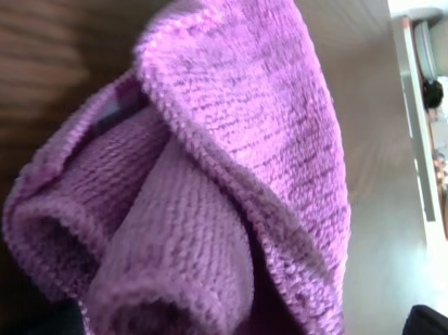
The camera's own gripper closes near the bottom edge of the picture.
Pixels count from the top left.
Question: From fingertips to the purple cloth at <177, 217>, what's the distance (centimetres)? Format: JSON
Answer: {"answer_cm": 4.0}

